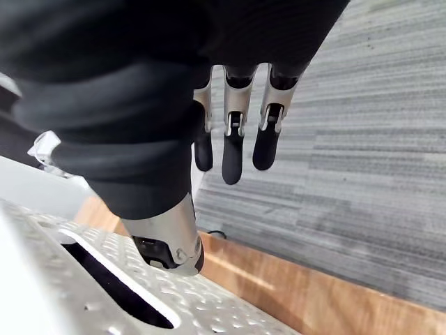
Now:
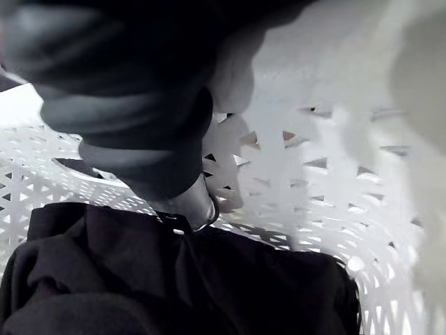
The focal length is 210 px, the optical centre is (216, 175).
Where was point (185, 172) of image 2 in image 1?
on the gripper
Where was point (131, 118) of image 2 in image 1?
on the gripper
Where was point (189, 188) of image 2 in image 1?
on the gripper
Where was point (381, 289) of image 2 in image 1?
out of view
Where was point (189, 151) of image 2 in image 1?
on the gripper
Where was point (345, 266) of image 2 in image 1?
out of view
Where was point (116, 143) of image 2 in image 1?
on the gripper
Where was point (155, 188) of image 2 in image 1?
on the gripper
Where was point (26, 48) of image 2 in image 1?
on the gripper
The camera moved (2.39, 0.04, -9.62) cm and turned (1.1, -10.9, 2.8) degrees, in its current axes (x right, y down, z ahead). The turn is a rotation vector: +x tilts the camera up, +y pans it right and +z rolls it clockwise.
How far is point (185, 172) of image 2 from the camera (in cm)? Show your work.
Same point in image 1: it moves with the camera, so can't triangulate
Depth by eye ≈ 8.1 cm
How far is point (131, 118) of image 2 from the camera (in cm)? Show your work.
Same point in image 1: it moves with the camera, so can't triangulate
Depth by eye ≈ 5.6 cm
